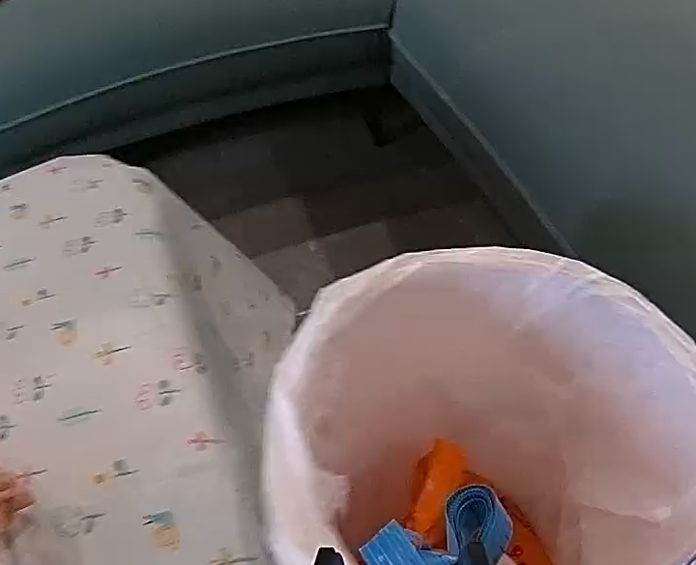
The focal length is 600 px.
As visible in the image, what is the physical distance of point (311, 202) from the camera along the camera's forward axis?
1.052 m

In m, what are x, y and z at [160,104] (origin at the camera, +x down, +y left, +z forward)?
(-0.278, 0.282, 0.849)

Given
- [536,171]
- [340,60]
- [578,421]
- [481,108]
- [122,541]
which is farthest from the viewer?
[340,60]

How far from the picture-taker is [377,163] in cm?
112.4

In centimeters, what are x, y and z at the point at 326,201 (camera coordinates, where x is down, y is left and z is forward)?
(-14.5, 3.9, 105.4)

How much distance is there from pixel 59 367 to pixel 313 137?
3.031 feet

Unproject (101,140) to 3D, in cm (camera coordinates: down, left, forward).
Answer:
(-23.3, 37.7, 85.1)

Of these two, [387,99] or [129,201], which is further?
[387,99]

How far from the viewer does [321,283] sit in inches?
36.75

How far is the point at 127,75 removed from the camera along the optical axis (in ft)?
2.548

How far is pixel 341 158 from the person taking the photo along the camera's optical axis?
1.129 meters

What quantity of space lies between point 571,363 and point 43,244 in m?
0.359

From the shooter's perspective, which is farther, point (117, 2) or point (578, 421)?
point (117, 2)

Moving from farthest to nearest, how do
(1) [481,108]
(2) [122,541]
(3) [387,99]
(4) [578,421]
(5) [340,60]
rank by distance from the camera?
1. (3) [387,99]
2. (5) [340,60]
3. (1) [481,108]
4. (4) [578,421]
5. (2) [122,541]

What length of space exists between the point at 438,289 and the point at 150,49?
0.650 meters

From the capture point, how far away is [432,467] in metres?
0.387

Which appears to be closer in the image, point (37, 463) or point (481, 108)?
point (37, 463)

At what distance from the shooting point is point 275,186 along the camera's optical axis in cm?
107.6

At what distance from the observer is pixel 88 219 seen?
0.384 meters

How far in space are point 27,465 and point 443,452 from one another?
265mm

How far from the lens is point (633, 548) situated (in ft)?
1.043

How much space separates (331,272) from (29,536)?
73.0 centimetres

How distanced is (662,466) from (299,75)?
795 mm
